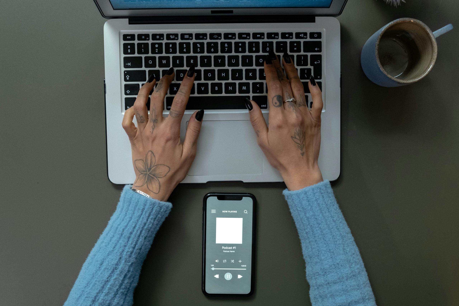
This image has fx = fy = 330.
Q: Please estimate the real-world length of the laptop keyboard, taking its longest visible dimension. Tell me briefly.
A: Approximately 27.1 cm.
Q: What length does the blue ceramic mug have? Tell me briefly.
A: Probably 13.0 cm.
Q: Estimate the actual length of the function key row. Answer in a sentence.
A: That's around 26.8 cm.
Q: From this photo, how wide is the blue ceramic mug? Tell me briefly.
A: 8.5 cm or so.
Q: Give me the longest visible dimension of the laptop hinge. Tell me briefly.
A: Somewhere around 25.5 cm.
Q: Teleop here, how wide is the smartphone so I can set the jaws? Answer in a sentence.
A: I'd put it at 7.4 cm.
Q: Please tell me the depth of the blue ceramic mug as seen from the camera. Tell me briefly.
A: Somewhere near 45.1 cm.
